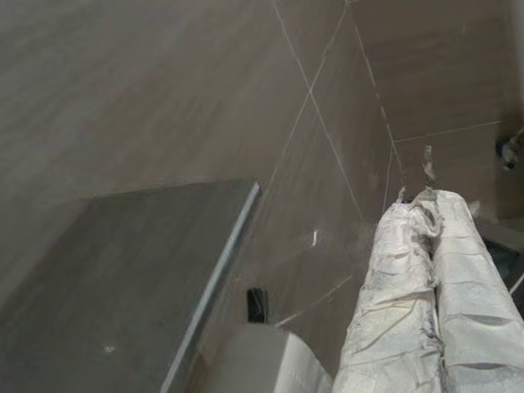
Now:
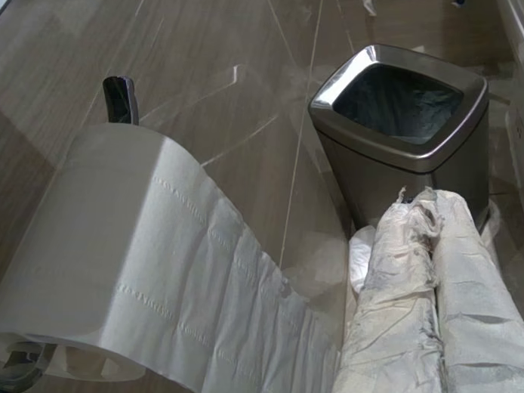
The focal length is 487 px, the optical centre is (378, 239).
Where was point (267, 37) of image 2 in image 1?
[345, 212]
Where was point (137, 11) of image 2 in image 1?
[256, 217]
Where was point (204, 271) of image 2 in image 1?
out of view
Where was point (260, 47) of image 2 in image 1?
[340, 222]
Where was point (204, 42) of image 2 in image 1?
[299, 229]
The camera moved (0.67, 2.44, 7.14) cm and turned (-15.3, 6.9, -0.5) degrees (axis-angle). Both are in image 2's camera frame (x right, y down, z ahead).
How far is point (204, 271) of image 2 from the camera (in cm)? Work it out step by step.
Match in image 1: out of view, so can't triangulate
Depth by eye ~ 23.7 cm
